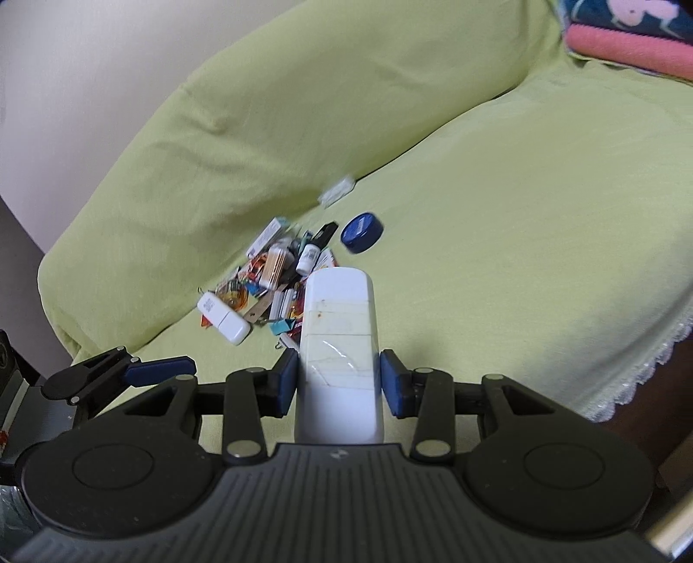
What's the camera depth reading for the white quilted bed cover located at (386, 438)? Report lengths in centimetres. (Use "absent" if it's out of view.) absent
What distance separates point (513, 183) from point (508, 284)? Report lengths in centimetres. 17.7 centimetres
Estimate the camera's range to the green sofa cover located at (498, 260). Report lengths in centimetres. (Use "absent" if it's out of view.) 32.0 centimetres
